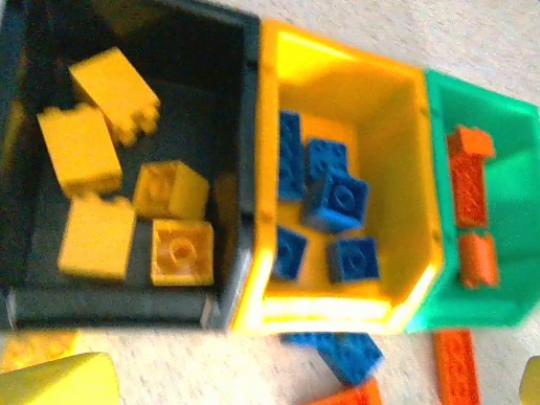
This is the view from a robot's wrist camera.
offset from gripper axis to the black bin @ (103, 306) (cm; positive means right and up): -10.9, -5.6
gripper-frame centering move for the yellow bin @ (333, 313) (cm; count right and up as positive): 1.0, -9.3
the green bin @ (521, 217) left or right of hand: right
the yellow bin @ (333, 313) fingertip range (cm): 16.7
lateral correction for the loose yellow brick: left
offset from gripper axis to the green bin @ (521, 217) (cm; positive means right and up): 16.7, -7.1
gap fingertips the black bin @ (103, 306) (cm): 15.5
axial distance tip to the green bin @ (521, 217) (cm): 23.6
